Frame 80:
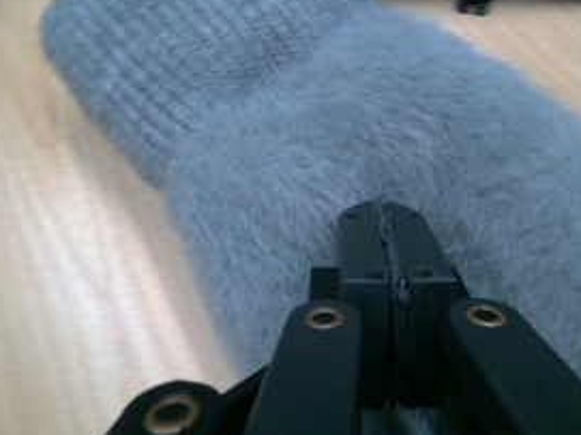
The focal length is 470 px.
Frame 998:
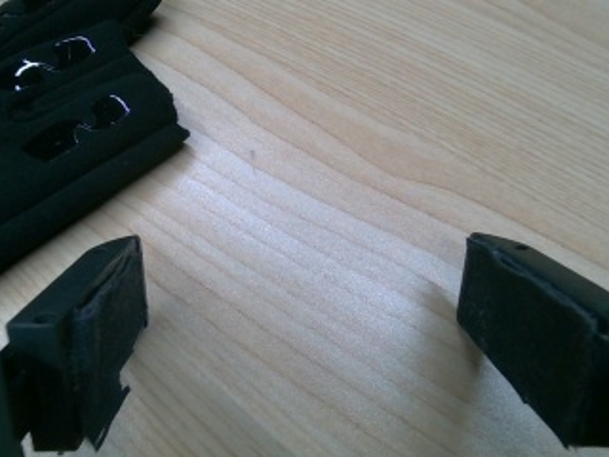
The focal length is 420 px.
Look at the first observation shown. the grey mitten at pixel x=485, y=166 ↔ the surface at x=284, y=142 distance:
49 mm
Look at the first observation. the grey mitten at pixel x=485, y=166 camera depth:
107 mm
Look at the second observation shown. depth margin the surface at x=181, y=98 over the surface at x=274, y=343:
36 mm
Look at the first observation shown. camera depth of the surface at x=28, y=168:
142 mm
